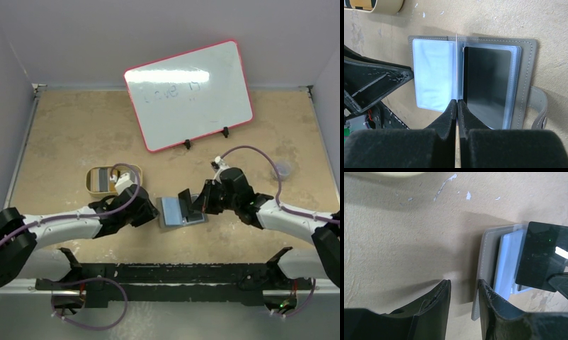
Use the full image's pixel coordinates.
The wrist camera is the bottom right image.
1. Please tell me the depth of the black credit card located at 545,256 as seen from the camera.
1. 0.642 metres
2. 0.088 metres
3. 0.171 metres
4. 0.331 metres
3. 0.171 metres
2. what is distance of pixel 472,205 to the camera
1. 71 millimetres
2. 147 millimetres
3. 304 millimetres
2. 147 millimetres
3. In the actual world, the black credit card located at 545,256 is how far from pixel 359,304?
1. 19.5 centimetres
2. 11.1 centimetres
1. 19.5 centimetres
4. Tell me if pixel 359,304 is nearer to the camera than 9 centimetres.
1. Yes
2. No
2. No
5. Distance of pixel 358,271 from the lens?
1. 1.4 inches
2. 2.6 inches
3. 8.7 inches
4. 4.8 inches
4. 4.8 inches
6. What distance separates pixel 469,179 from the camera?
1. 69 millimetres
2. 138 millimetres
2. 138 millimetres
